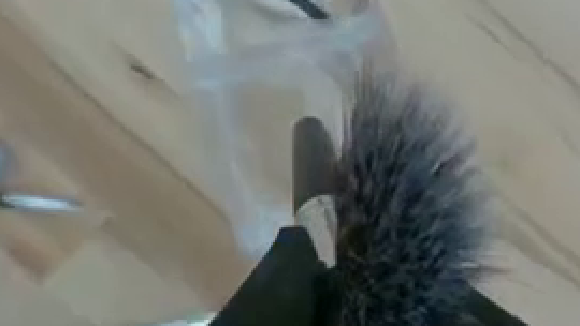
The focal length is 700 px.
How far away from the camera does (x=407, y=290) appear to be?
0.084 m

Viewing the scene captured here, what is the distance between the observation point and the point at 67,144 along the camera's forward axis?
0.313 metres

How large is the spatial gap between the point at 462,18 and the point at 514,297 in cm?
12.8

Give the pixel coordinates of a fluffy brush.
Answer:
(396, 243)

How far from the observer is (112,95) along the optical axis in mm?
312

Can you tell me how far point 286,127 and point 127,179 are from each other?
0.075m

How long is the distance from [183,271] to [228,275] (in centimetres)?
2.0

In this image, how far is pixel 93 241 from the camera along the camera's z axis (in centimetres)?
31.5

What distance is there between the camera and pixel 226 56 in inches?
12.26

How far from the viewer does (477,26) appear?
0.313 meters

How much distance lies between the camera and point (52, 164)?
313 mm

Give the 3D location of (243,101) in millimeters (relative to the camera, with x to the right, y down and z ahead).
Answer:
(-21, -28, 313)

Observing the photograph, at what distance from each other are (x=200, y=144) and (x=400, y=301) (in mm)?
238

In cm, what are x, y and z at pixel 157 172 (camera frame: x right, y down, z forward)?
(-6.0, 0.4, 31.4)

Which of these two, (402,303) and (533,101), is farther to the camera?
(533,101)

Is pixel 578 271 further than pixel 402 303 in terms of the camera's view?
Yes

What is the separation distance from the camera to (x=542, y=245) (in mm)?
320
